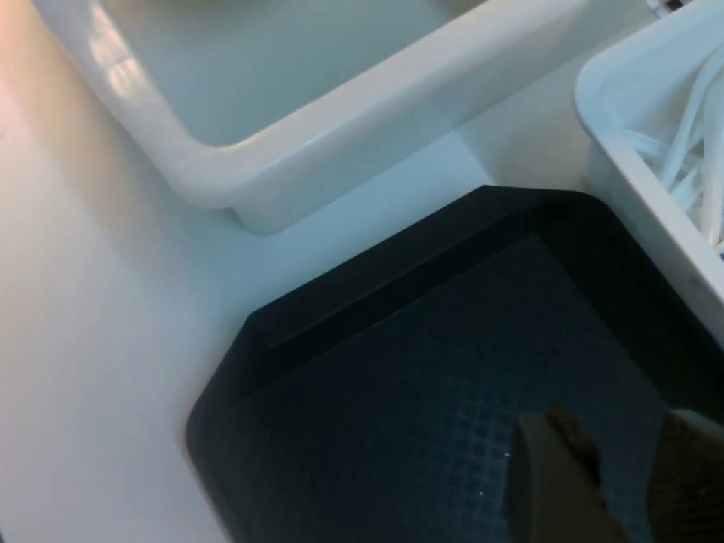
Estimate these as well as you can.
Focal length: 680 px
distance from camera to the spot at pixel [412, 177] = 47.2 cm
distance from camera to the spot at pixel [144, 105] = 31.9 cm
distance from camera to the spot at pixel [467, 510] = 39.4 cm
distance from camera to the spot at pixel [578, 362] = 42.4 cm
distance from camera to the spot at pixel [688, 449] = 9.5 cm
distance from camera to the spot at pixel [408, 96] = 33.7 cm
